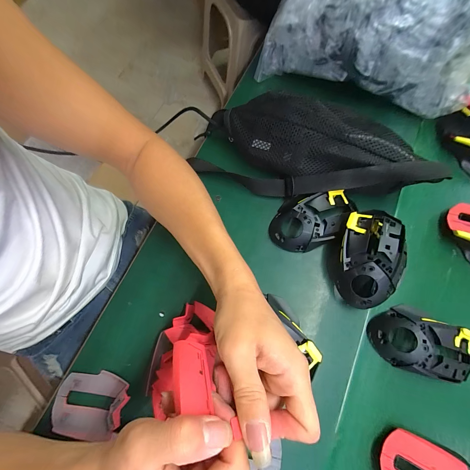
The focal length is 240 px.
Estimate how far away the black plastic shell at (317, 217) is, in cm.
31.6
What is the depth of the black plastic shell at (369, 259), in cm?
29.1
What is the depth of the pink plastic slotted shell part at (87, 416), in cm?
26.3
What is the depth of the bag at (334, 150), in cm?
32.3
